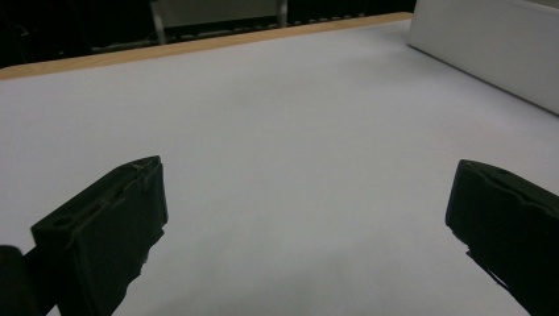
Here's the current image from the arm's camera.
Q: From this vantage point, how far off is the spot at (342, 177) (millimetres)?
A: approx. 233 millimetres
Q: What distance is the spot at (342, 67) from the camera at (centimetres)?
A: approx. 38.7 centimetres
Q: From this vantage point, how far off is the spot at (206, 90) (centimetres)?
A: approx. 32.8 centimetres
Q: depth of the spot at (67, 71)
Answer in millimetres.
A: approx. 348 millimetres
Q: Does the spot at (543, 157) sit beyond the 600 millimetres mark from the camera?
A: nope
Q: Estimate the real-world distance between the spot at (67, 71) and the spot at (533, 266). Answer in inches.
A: approx. 17.5 inches
